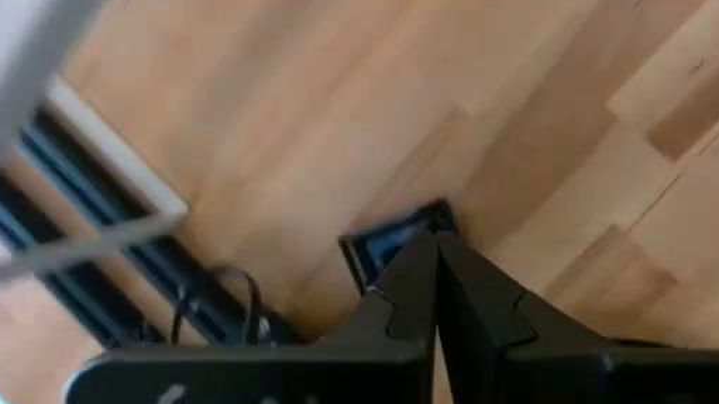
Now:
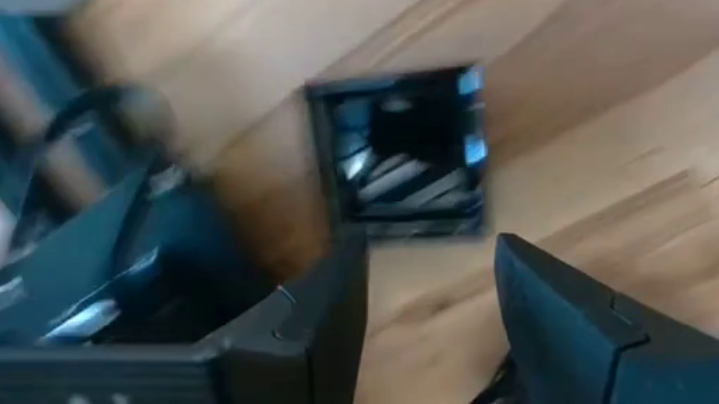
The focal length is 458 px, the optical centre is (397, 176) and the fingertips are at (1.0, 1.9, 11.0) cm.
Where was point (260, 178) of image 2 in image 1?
[322, 309]
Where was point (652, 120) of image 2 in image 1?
[573, 202]
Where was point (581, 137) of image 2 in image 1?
[531, 225]
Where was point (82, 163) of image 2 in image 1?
[203, 329]
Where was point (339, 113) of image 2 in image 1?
[366, 250]
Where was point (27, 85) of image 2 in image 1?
[154, 285]
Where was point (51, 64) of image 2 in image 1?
[168, 266]
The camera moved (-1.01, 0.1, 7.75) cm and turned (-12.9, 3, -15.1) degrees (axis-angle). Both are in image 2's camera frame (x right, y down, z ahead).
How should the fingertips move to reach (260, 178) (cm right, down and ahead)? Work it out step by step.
Same point in image 1: (322, 309)
Lens distortion: small
Corrected for the turn = (322, 309) rotated by (12.9, -3, 15.1) degrees = (282, 178)
Parallax in x = 282 − 260 = 22 px
Pixels from centre = 282 − 397 = -115 px
Depth = (focal length × move right − pixels from centre × move ahead) ÷ parallax = (458 × (-1.01) − (-115) × 7.75) ÷ 22 = (-462.58 − (-891.25)) ÷ 22 = 428.67 ÷ 22 = 19.5 cm
Right of the camera = (x − centre x) × depth ÷ focal length = (260 − 397) × 19.5 ÷ 458 = -5.8 cm
Down from the camera = (y − centre y) × depth ÷ focal length = (178 − 176) × 19.5 ÷ 458 = 0.1 cm
Offset = (right, down, depth) − fingertips = (-5.8, 0.1, 19.5) − (1.0, 1.9, 11.0) = (-6.8, -1.8, 8.5) cm
Between the fingers? no
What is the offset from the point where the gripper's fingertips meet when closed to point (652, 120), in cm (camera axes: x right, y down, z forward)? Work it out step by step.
Same point in image 1: (573, 202)
Lens distortion: small
Corrected for the turn = (573, 202) rotated by (12.9, -3, 15.1) degrees = (547, 141)
Parallax in x = 547 − 652 = -105 px
Pixels from centre = 547 − 397 = 150 px
Depth = (focal length × move right − pixels from centre × move ahead) ÷ parallax = (458 × (-1.01) − 150 × 7.75) ÷ (-105) = (-462.58 − 1162.5) ÷ (-105) = -1625.08 ÷ (-105) = 15.5 cm
Right of the camera = (x − centre x) × depth ÷ focal length = (652 − 397) × 15.5 ÷ 458 = 8.6 cm
Down from the camera = (y − centre y) × depth ÷ focal length = (120 − 176) × 15.5 ÷ 458 = -1.9 cm
Offset = (right, down, depth) − fingertips = (8.6, -1.9, 15.5) − (1.0, 1.9, 11.0) = (7.6, -3.8, 4.5) cm
Between the fingers? no
